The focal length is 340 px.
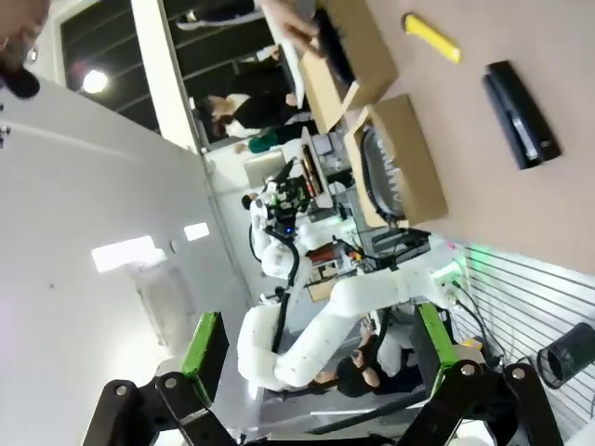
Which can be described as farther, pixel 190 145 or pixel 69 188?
pixel 190 145

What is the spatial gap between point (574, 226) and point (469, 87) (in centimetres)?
22.7

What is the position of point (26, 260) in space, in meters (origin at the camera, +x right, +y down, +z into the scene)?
(-1.597, 0.177, 1.537)

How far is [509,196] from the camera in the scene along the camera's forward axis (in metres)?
0.39

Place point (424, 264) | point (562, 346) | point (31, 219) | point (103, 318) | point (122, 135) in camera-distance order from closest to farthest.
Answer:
1. point (562, 346)
2. point (424, 264)
3. point (31, 219)
4. point (103, 318)
5. point (122, 135)

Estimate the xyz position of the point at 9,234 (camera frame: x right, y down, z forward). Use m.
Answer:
(-1.666, 0.023, 1.453)

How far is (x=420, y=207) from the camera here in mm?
598

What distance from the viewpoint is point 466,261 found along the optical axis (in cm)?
86.5

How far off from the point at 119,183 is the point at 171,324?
56.19 inches

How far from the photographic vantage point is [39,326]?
4.864 feet

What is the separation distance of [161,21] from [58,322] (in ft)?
17.02

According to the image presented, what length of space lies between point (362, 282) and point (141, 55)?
220.47 inches

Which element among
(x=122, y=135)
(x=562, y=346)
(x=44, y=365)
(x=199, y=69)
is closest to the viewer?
(x=562, y=346)

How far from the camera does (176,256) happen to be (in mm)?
3578

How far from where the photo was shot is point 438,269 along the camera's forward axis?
3.009 feet

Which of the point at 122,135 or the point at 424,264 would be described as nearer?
the point at 424,264

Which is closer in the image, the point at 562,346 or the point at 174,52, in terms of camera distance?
the point at 562,346

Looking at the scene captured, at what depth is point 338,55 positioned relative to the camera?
0.67m

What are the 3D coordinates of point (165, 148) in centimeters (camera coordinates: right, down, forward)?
(-180.6, -112.0, 428.8)

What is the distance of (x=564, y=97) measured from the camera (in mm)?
232

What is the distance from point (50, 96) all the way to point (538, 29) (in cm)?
307.8

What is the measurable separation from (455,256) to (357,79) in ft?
1.93

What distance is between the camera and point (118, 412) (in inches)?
2.94
